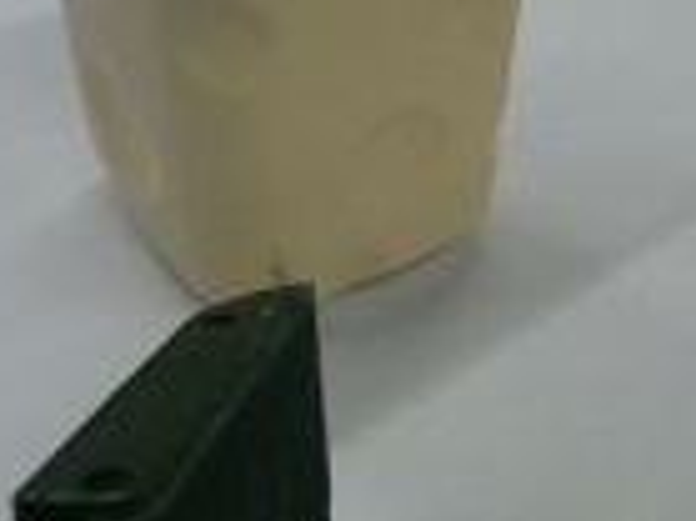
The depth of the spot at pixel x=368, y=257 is 264 mm.
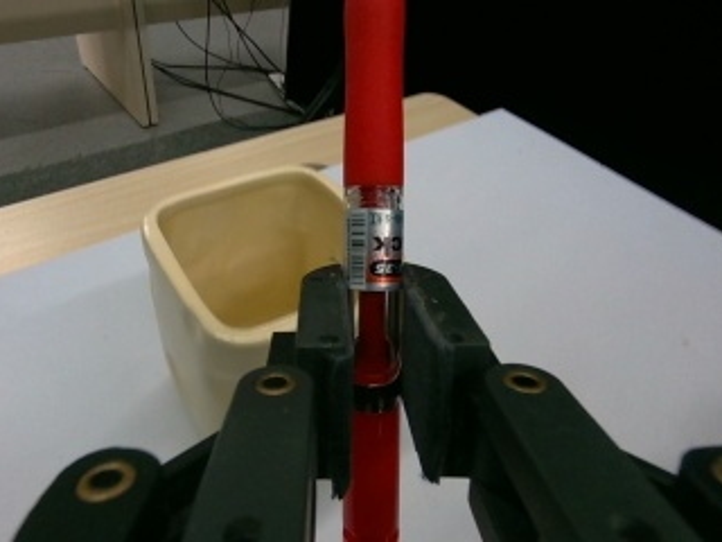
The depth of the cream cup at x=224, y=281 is 233 mm.
